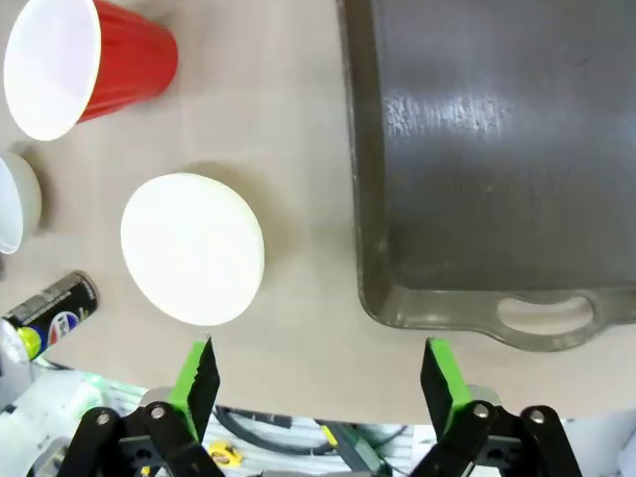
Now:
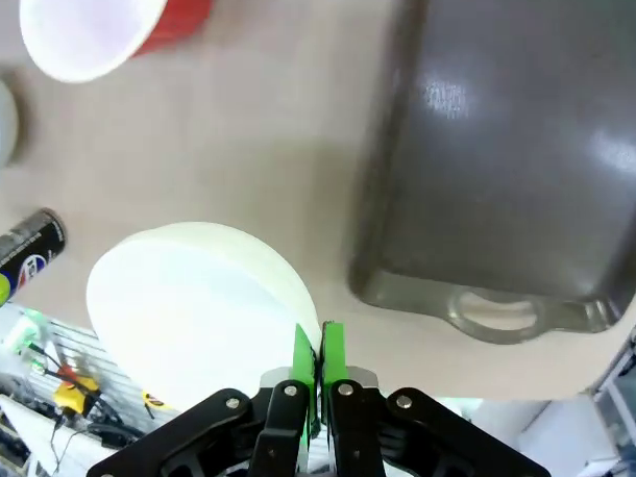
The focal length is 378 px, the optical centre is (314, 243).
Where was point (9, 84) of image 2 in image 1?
[30, 161]
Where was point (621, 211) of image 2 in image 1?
out of view
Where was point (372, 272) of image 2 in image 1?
[389, 291]
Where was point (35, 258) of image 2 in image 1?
[66, 315]
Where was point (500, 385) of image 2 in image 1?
[571, 402]
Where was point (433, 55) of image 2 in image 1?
[396, 42]
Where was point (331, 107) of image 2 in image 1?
[308, 123]
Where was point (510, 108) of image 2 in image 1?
[497, 77]
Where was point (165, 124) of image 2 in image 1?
[161, 173]
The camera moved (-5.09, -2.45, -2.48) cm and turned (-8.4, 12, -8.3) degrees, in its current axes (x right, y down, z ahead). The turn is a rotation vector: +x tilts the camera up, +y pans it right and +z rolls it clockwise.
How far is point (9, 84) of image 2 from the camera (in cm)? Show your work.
In image 1: (30, 161)
Lens distortion: too large to triangulate
Estimated depth ≈ 25.1 cm
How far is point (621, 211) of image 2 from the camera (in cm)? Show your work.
In image 1: out of view, so can't triangulate
Estimated depth ≈ 25.9 cm
